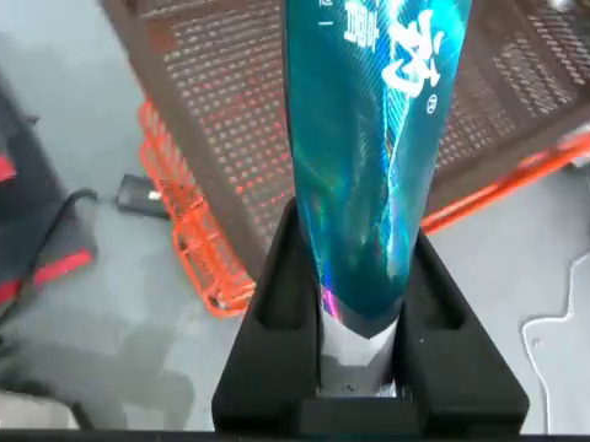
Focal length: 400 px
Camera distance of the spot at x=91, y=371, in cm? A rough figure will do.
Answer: Roughly 103 centimeters.
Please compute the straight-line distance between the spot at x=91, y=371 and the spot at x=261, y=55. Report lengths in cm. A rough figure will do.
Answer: Around 94 centimeters, point to point.
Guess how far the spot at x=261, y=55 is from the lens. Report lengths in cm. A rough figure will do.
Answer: Looks like 43 centimeters.
